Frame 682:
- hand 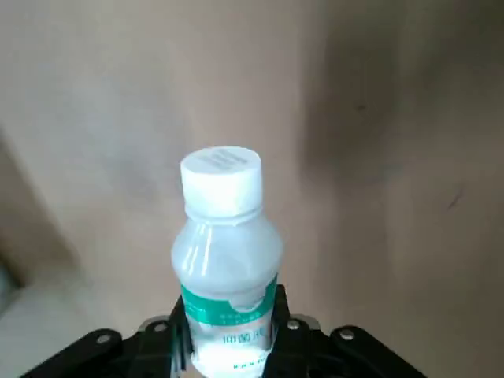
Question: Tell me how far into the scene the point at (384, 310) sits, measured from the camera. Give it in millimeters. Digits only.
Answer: 270

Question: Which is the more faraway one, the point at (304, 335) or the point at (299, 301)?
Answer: point at (299, 301)

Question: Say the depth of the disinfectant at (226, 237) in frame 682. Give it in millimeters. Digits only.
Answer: 106

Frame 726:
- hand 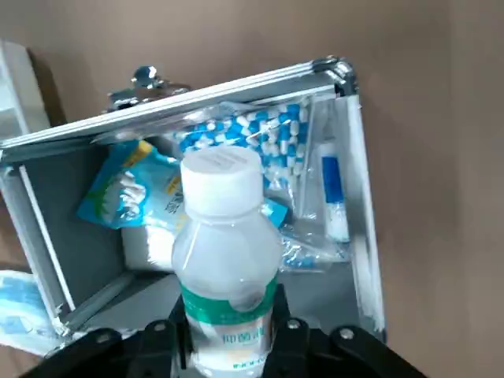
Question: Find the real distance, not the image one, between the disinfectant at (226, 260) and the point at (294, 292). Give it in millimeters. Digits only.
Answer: 151

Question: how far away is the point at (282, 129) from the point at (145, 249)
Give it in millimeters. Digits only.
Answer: 186

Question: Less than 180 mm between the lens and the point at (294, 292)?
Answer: No

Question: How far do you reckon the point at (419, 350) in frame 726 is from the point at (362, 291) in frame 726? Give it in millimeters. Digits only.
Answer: 184

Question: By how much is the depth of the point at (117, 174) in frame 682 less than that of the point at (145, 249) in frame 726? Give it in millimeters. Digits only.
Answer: 89

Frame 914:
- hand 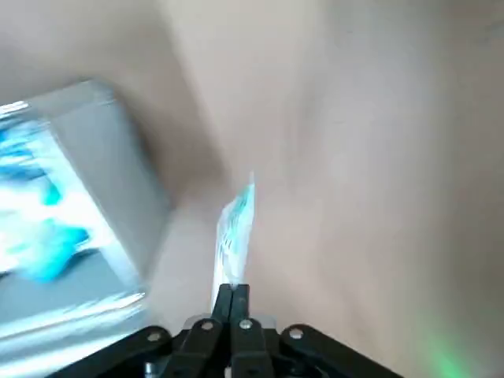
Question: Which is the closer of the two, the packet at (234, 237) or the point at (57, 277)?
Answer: packet at (234, 237)

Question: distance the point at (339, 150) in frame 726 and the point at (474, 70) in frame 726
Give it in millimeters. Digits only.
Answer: 145

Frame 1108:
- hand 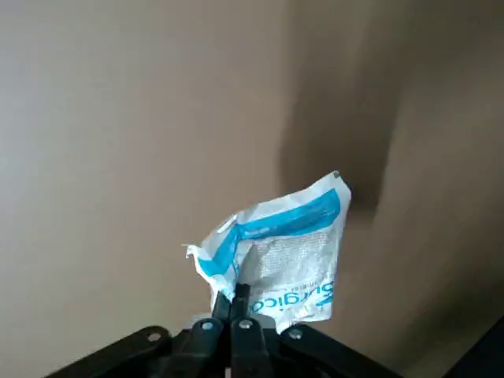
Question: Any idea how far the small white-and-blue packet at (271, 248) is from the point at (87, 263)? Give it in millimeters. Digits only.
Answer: 150

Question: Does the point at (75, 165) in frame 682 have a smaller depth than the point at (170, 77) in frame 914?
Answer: Yes

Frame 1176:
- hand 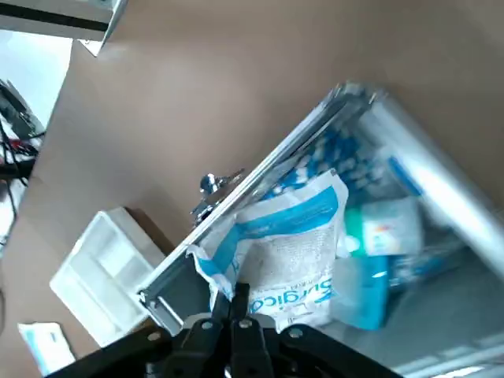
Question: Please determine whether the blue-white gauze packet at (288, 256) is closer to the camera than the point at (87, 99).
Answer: Yes

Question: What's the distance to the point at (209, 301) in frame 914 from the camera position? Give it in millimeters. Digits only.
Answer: 405

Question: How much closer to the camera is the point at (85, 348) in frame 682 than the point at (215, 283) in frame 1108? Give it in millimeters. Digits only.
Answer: 35

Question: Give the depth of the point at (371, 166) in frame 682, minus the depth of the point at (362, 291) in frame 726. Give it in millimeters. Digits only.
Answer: 38

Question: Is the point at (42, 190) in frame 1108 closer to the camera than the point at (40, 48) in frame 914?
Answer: Yes

